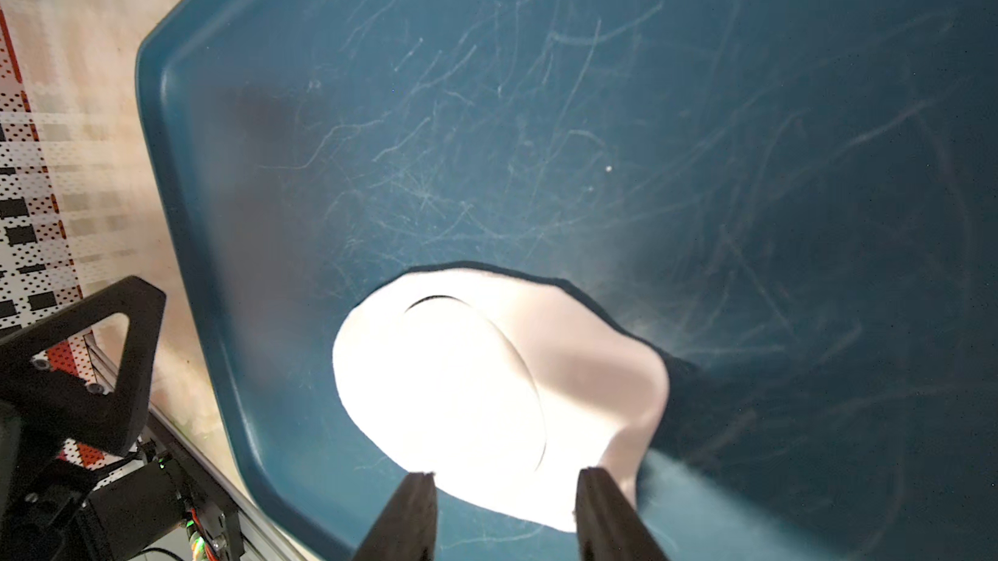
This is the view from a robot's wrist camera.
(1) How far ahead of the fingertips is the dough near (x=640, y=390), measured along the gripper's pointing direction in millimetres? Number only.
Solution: 19
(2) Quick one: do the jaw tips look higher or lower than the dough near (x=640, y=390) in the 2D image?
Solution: lower
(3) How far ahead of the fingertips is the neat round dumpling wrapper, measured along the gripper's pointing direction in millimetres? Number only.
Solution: 45
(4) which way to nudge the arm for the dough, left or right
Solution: right
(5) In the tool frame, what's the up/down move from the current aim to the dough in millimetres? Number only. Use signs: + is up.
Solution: 14
